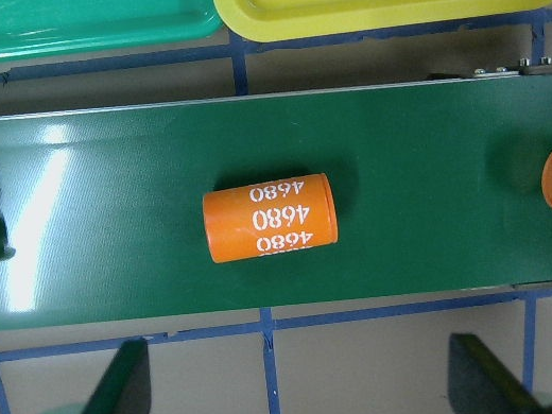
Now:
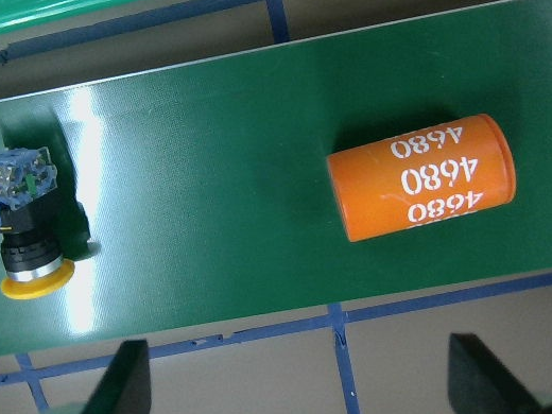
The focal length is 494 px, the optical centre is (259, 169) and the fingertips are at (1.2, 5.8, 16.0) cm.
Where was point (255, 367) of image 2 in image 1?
[193, 363]
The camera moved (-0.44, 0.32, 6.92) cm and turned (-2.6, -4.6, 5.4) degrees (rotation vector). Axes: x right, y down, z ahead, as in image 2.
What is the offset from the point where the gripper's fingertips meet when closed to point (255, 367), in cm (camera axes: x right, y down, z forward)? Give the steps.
Same point in image 1: (193, 363)
Lens distortion: small
Without the rotation = (193, 363) rotated by (2.6, 4.6, -5.4) degrees = (251, 340)
Parallax in y = 340 - 367 = -27 px
Pixels from centre = 340 - 169 = 171 px
Depth = (focal length * move down - pixels from centre * move ahead) / parallax = (494 * 0.32 - 171 * 6.92) / (-27) = (158.08 - 1183.32) / (-27) = -1025.24 / (-27) = 38.0 cm
Right of the camera = (x - centre x) * depth / focal length = (255 - 259) * 38.0 / 494 = -0.3 cm
Down from the camera = (y - centre y) * depth / focal length = (367 - 169) * 38.0 / 494 = 15.2 cm
Offset = (right, down, depth) - fingertips = (-0.3, 15.2, 38.0) - (1.2, 5.8, 16.0) = (-1.5, 9.4, 22.0) cm
Between the fingers? no
